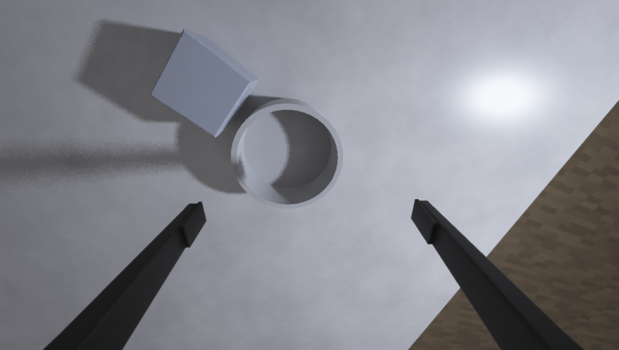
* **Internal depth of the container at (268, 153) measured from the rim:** 0.026 m
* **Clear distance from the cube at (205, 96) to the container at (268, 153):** 0.008 m
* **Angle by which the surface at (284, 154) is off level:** 0°
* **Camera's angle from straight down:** 24°
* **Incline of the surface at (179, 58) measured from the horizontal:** 0°
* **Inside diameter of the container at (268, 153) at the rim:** 0.068 m
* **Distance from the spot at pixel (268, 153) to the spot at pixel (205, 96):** 0.065 m
